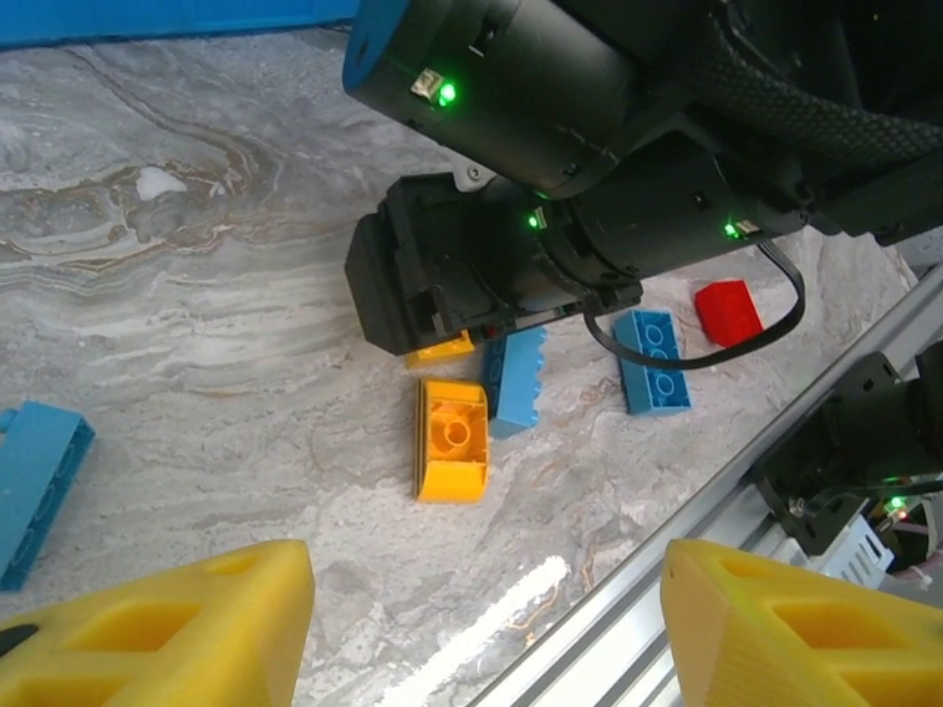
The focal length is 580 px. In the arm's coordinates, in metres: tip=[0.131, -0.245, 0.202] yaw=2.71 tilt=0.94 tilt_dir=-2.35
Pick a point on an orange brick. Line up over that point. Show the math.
Orange brick: pixel (453, 439)
Spot straight below the gripper: (305, 593)
Error right in the picture: about 0.060 m
Error up in the picture: about 0.071 m
Picture right, in the arm's axes = (cos(yaw), sin(yaw)) = (cos(2.71), sin(2.71)) = (-0.908, 0.418)
Picture up, in the arm's axes = (-sin(yaw), cos(yaw)) = (-0.418, -0.908)
Move = error right * picture right + error up * picture up = 0.060 * (-0.908, 0.418) + 0.071 * (-0.418, -0.908) = (-0.084, -0.039) m
Target = tip + move = (0.131, -0.245) + (-0.084, -0.039) = (0.047, -0.284) m
Length of the move = sqrt((-0.084)^2 + (-0.039)^2) = 0.093 m
Lined up before the move (within 0.02 m)? 0.093 >= 0.02, so no
